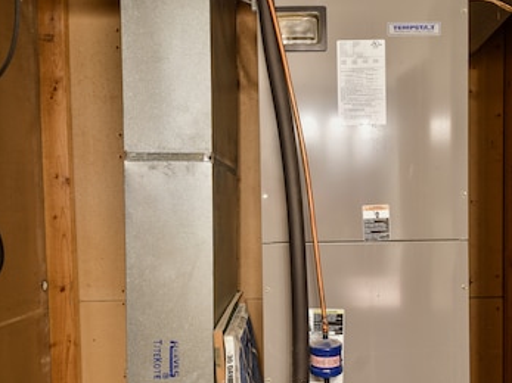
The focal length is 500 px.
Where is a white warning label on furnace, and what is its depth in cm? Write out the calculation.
Position in the image: (362, 83)
Endpoints: (359, 40), (365, 124)
Size in pixels = sqrt((365 - 359)**2 + (124 - 40)**2) = 84 px
Real size ~ 19.1 cm
Distance from the camera = focal length * real size / size in pixels = 500 * 19.1 / 84 = 113.7 cm
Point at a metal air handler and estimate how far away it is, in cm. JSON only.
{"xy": [379, 242], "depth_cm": 113.8}
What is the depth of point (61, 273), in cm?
157.9
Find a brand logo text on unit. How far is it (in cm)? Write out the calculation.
Position in the image: (413, 28)
Endpoints: (388, 28), (438, 28)
Size in pixels = 438 - 388 = 50 px
Real size ~ 11.3 cm
Distance from the camera = focal length * real size / size in pixels = 500 * 11.3 / 50 = 113.0 cm
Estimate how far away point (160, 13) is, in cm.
110.7
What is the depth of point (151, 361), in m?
1.114
